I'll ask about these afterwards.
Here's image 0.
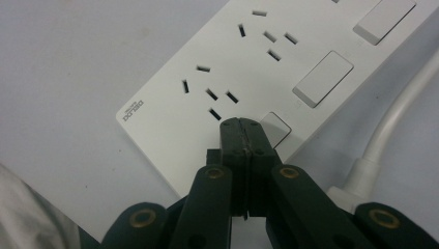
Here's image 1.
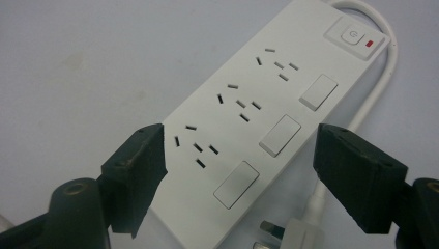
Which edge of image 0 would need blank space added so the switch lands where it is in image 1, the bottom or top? top
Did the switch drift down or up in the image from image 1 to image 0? up
